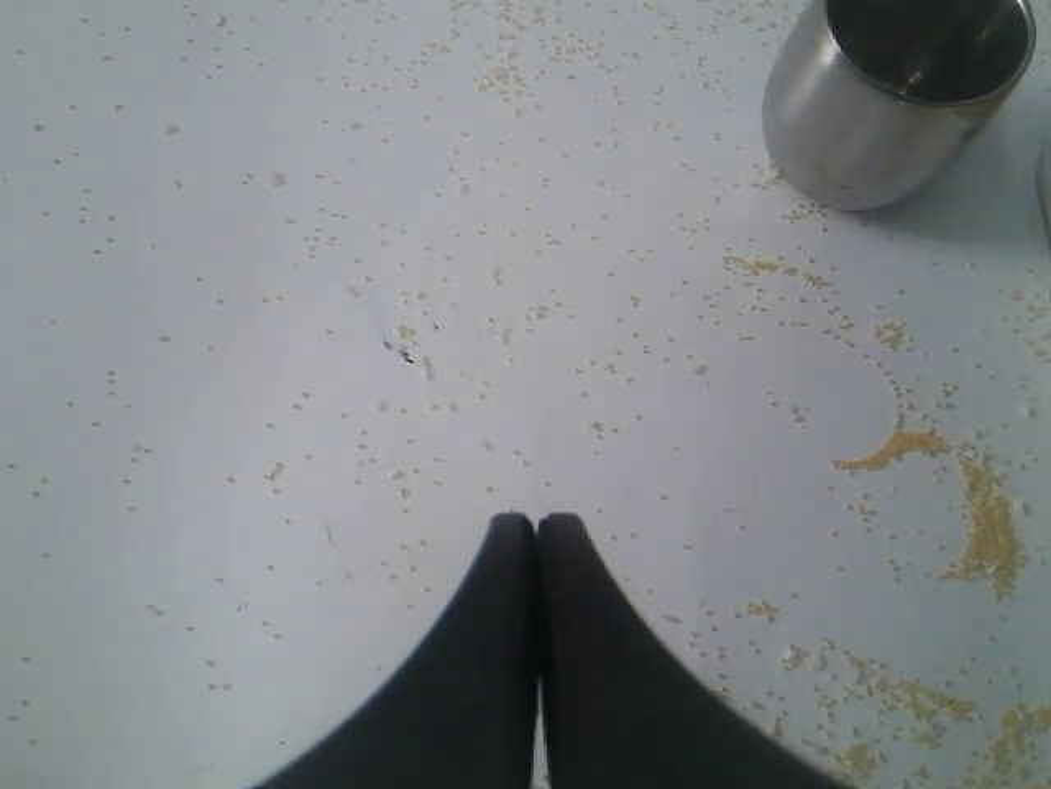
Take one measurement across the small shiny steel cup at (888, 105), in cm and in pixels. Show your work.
Real span ≈ 7.6 cm
Endpoints: (764, 105), (999, 105)
Span in the image = 999 - 764 = 235 px
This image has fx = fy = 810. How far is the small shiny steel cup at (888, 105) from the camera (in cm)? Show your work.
Depth = focal length × real span / span in the image = 810 × 7.6 / 235 = 26.2 cm
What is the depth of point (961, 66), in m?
0.27
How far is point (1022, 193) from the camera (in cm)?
31.8
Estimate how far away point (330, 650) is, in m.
0.26
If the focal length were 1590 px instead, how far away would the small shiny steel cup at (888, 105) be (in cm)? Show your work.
Depth = focal length × real span / span in the image = 1590 × 7.6 / 235 = 51.4 cm
